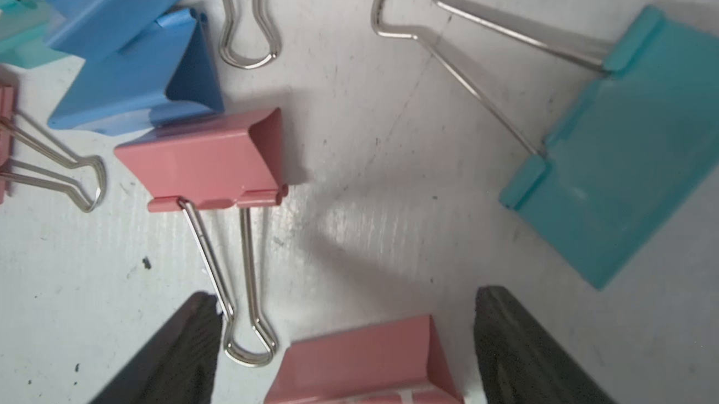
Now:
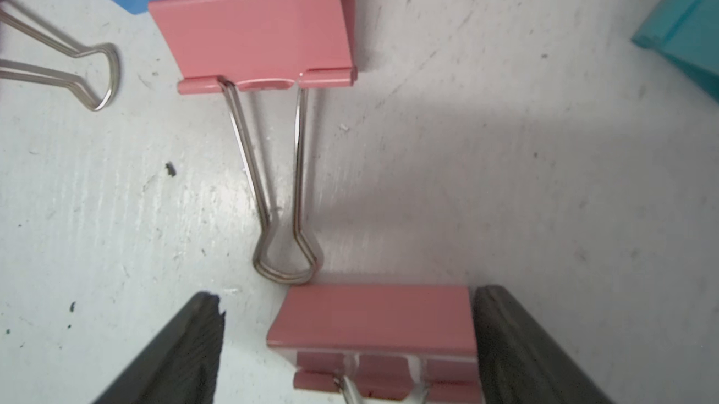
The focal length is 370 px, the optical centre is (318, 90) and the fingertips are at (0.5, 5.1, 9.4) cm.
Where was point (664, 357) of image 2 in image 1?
out of view
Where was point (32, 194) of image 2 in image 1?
[44, 272]
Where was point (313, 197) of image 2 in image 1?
[264, 294]
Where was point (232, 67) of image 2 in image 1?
[189, 190]
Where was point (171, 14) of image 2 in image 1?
[136, 155]
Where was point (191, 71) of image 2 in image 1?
[157, 193]
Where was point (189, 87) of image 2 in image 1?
[156, 207]
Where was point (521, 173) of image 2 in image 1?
[421, 293]
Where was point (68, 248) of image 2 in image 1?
[72, 319]
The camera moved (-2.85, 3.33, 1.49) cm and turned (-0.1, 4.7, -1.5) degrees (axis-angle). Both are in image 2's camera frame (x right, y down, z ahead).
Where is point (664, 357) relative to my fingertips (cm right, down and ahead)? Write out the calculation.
Match in image 1: out of view, so can't triangulate
Depth ≈ 8.0 cm
Right of the camera ≈ 7.5 cm
Down from the camera ≈ 5.4 cm
From the fingertips = (right, down, depth) - fingertips = (7.5, 5.4, 8.0) - (0.5, 5.1, 9.4) = (7.0, 0.3, -1.4) cm
Would the fingertips close on that exact spot? no
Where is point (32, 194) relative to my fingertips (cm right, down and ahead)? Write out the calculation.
Match in image 1: (44, 272)
Lens distortion: small, but non-square pixels can throw off triangulation
Depth ≈ 12.8 cm
Right of the camera ≈ -10.0 cm
Down from the camera ≈ 3.4 cm
From the fingertips = (right, down, depth) - fingertips = (-10.0, 3.4, 12.8) - (0.5, 5.1, 9.4) = (-10.5, -1.7, 3.4) cm
Would the fingertips close on that exact spot? no
